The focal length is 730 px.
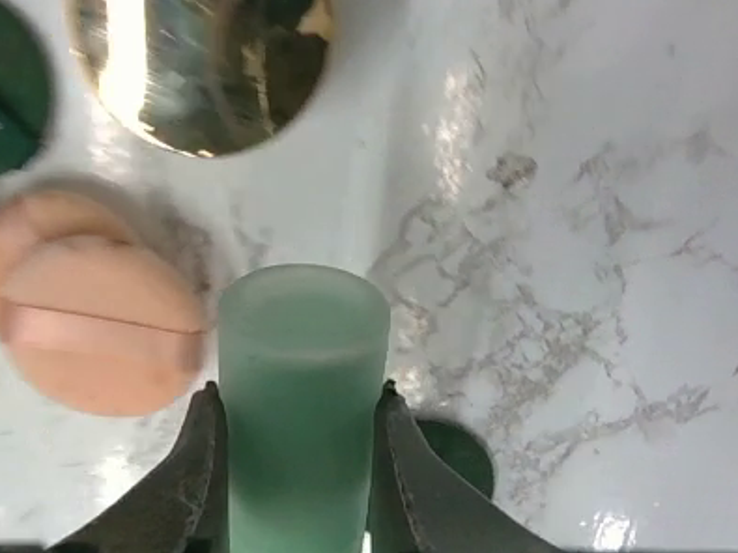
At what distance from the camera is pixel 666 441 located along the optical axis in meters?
0.24

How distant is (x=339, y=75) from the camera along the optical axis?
0.20 metres

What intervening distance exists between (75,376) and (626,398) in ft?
0.56

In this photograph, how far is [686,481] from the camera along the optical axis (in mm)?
250

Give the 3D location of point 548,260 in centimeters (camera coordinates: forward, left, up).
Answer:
(21.9, -5.2, 0.4)

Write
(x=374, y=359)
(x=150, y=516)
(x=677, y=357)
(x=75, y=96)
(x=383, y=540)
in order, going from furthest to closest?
(x=677, y=357) → (x=75, y=96) → (x=374, y=359) → (x=383, y=540) → (x=150, y=516)

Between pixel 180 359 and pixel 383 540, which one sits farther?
pixel 180 359

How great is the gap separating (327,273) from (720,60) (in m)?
0.13

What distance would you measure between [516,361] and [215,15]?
0.457 ft

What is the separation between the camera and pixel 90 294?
0.20 meters

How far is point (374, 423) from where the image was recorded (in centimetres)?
13.3

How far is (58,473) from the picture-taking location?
0.822ft

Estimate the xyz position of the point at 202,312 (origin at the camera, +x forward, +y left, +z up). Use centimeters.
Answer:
(20.8, 4.8, -1.1)

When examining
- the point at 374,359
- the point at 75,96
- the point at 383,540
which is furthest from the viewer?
the point at 75,96

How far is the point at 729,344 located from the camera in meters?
0.23

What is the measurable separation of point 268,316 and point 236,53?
58 millimetres

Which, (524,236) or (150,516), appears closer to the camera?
(150,516)

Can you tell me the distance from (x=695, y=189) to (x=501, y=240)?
0.06m

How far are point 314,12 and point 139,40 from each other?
37mm

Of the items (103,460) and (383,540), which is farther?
(103,460)

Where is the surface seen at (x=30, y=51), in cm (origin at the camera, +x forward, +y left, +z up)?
(19.2, 9.1, 6.1)

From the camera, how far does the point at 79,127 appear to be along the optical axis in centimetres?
20.4

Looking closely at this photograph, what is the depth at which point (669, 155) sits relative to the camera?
208 mm
